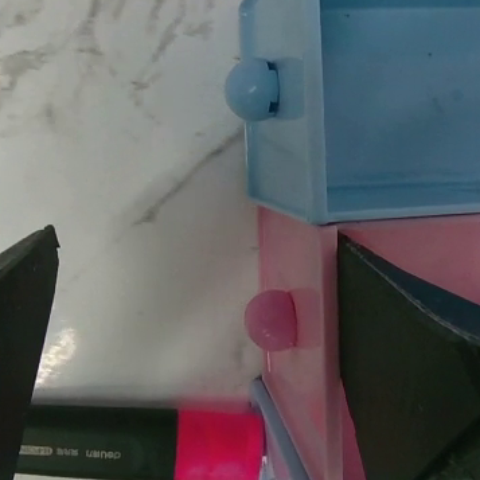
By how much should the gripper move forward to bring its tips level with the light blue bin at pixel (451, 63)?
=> About 0.08 m.
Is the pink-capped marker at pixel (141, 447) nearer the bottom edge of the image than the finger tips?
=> Yes.
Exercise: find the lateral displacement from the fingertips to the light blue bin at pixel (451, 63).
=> Around 0.10 m to the right.
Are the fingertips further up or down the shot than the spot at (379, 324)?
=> The fingertips are further up in the shot.
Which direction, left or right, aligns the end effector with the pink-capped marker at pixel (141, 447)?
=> From what I can see, left.
